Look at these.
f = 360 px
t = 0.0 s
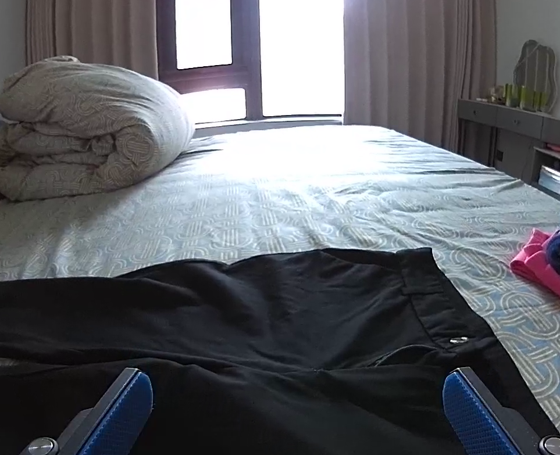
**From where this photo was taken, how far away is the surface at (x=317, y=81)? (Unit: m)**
2.85

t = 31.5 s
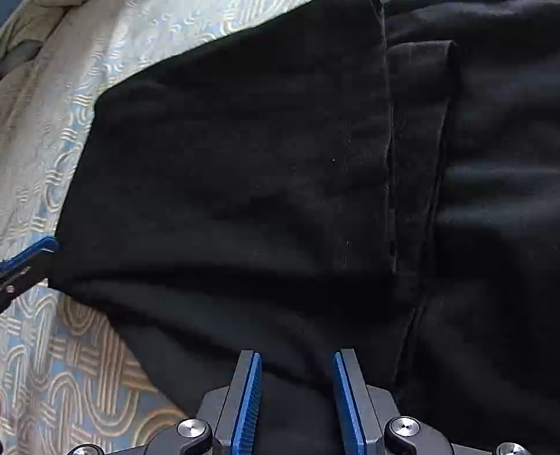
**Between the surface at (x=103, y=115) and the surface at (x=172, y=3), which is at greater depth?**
surface at (x=172, y=3)

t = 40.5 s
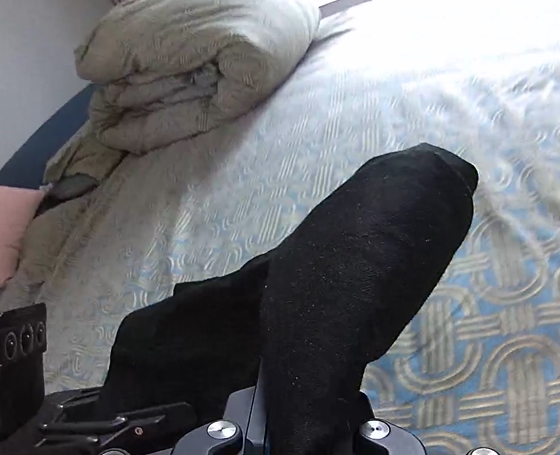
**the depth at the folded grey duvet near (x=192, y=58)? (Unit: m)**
0.76

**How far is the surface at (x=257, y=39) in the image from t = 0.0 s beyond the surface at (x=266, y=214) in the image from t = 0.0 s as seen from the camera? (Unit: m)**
2.01

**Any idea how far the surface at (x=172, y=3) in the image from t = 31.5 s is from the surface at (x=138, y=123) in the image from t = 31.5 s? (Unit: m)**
0.24

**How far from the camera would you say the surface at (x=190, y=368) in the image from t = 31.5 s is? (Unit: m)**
0.16

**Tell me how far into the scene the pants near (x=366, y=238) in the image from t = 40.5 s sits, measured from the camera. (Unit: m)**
0.11

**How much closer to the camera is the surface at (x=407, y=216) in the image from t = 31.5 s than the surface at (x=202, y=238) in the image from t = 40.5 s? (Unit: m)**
0.37

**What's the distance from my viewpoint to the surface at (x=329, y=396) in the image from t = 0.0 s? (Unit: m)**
0.24

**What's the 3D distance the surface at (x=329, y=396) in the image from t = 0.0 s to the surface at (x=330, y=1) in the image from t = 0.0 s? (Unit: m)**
3.14

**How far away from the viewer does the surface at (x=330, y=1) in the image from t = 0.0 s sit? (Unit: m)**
2.59

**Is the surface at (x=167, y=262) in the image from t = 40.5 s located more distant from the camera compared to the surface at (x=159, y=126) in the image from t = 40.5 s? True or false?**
false

